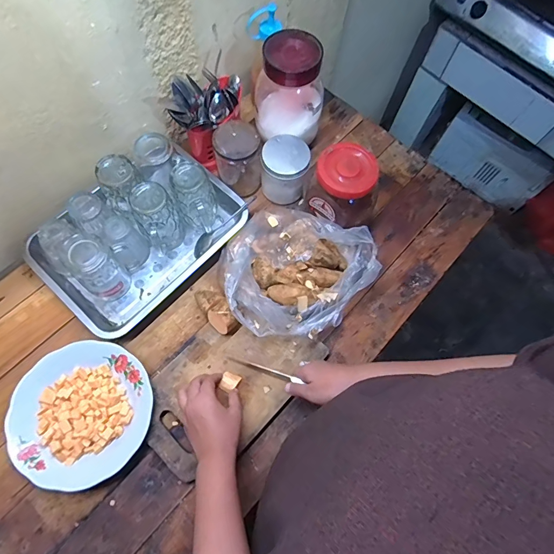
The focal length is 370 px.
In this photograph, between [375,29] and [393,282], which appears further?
[375,29]

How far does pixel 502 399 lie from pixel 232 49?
0.757 meters

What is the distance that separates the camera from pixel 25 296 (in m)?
0.661

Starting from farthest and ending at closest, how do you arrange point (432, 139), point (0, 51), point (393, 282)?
point (432, 139)
point (393, 282)
point (0, 51)

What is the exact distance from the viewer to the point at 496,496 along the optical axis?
7.99 inches

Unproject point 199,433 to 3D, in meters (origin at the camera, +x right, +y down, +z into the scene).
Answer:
(-0.106, 0.214, 0.511)

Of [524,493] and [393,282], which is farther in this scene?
[393,282]

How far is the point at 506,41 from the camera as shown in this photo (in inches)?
45.89

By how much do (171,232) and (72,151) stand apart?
215mm

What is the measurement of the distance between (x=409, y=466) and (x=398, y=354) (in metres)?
1.235

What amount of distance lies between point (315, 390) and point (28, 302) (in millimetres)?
523

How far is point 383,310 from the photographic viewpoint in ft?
2.253

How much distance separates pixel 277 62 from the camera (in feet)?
2.031

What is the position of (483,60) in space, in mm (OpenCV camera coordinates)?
(673, -706, 1221)

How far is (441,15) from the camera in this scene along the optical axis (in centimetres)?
123.8

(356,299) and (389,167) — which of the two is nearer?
(356,299)

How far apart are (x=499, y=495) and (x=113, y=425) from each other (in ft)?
1.763

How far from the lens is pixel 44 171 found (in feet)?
2.077

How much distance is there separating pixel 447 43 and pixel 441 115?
283mm

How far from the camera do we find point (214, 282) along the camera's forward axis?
0.688 meters

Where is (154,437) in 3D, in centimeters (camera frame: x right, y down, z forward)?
(-18.9, 24.7, 57.7)

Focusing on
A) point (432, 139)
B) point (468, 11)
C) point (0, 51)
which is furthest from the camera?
point (432, 139)

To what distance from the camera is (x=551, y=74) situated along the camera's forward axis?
112.4 cm
